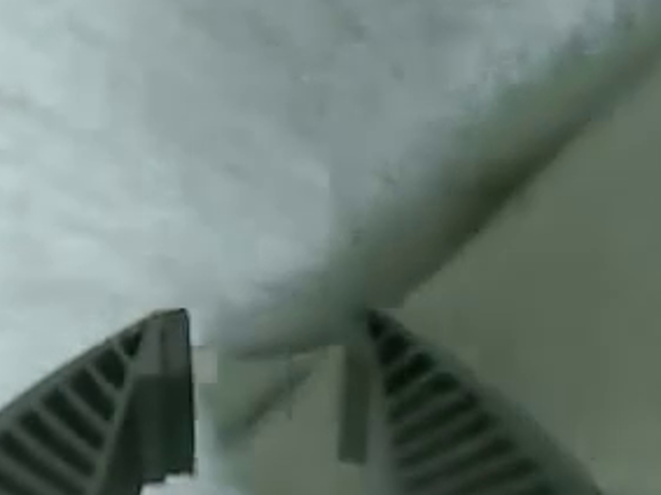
Question: In this picture, how far from the camera is the surface at column 45, row 316 in centimeters? Answer in JSON.
Answer: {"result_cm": 20.1}

Question: Depth estimate for the surface at column 183, row 414, please. [centimeters] Answer in JSON.
Answer: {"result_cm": 12.5}

Question: Check: the surface at column 522, row 103 nearer than 50 cm to camera? Answer in JSON.
Answer: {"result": true}

Question: What's the distance between the surface at column 45, row 316 and the surface at column 377, row 328 in centimeters? Answer in JSON.
Answer: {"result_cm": 9.3}

